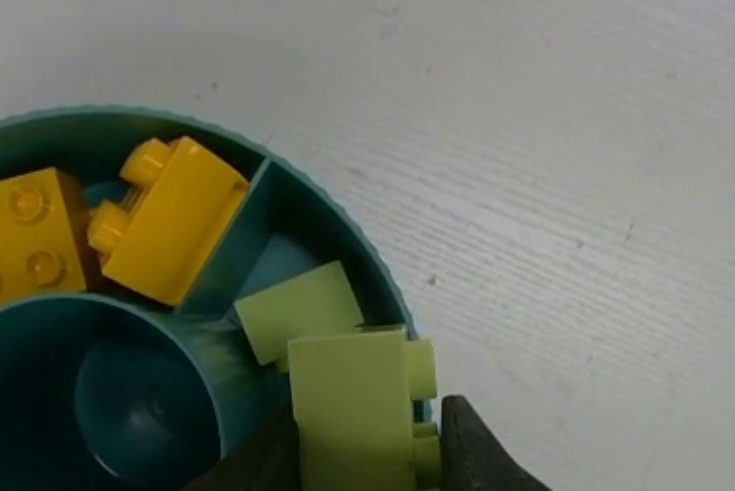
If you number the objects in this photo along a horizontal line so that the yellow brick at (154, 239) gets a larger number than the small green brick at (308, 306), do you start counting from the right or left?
right
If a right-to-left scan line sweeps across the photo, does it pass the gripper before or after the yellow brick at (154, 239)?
before
